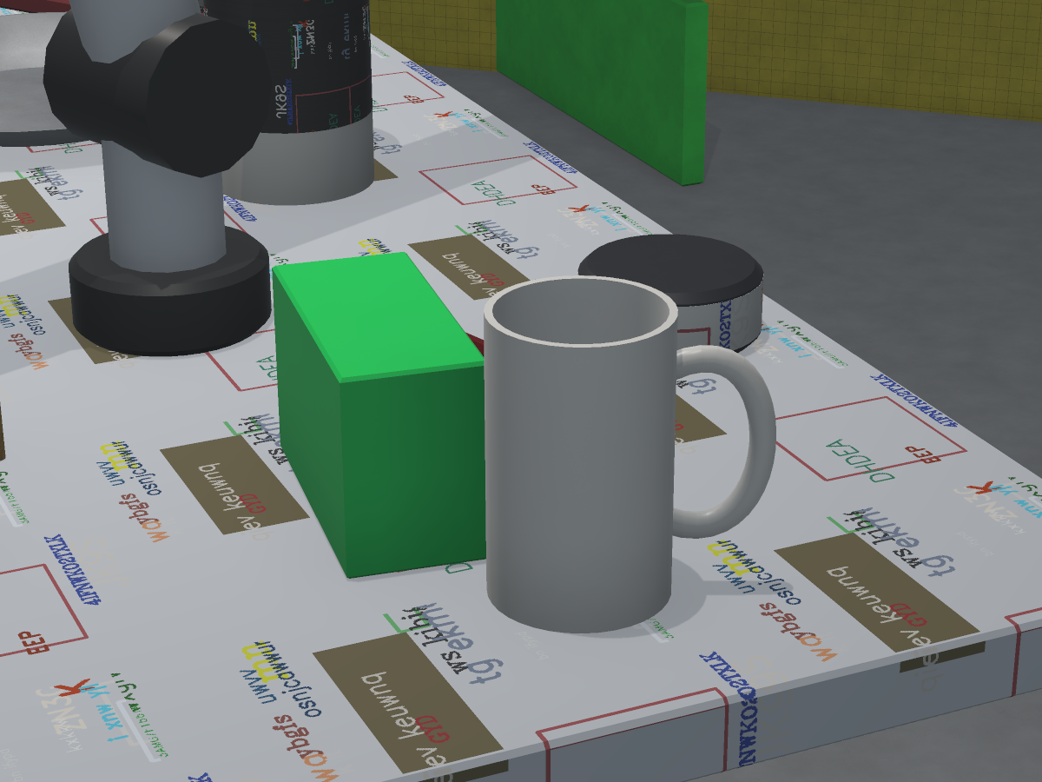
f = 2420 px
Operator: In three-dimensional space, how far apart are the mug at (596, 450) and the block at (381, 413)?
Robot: roughly 8.9cm
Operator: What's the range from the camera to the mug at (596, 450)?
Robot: roughly 83.4cm
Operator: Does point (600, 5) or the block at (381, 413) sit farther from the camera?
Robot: point (600, 5)
